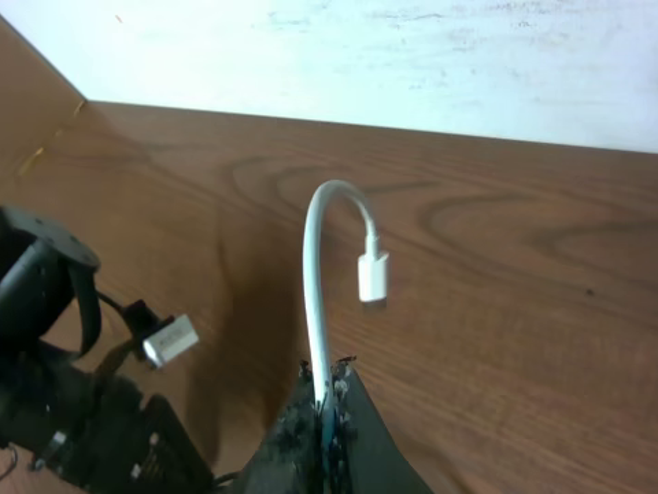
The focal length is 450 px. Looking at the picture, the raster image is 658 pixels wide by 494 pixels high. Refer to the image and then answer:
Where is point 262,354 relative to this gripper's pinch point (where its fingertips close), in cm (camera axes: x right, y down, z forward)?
(-6.2, 6.9, 33.3)

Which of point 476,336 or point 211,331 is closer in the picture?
point 476,336

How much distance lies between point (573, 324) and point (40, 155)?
3.134 ft

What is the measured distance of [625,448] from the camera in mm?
288

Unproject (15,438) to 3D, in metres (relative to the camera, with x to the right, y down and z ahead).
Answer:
(-0.189, 0.115, 0.260)

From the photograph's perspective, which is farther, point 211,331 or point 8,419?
point 211,331

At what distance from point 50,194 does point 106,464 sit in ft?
2.146

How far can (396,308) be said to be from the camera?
0.400m

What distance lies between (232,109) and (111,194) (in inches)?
9.19

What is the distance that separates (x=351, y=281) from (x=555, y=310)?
0.176 m

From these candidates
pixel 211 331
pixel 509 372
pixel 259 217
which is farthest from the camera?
pixel 259 217

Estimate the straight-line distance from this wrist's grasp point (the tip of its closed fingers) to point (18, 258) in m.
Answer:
0.235

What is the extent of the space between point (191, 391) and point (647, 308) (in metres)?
0.396

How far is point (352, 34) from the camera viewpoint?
433 mm

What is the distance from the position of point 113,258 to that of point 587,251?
1.825 ft

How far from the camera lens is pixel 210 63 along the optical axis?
0.589 m

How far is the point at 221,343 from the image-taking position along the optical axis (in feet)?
1.488

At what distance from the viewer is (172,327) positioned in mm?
339

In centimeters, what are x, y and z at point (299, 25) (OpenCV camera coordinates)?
(-3.1, -22.8, 45.4)

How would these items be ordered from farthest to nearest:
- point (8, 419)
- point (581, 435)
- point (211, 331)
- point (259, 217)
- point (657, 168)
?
point (259, 217) > point (211, 331) > point (657, 168) > point (581, 435) > point (8, 419)

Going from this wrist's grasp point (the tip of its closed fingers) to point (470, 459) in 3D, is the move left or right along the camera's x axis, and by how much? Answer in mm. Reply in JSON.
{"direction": "right", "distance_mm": 103}

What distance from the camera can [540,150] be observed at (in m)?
0.429

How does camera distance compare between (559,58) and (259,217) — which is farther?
(259,217)

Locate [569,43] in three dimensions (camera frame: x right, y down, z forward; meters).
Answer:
(0.183, -0.156, 0.341)

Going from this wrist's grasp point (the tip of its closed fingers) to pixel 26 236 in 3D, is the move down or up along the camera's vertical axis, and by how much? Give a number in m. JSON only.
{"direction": "up", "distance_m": 0.040}

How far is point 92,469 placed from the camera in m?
0.264

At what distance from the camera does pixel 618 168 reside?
1.280 ft
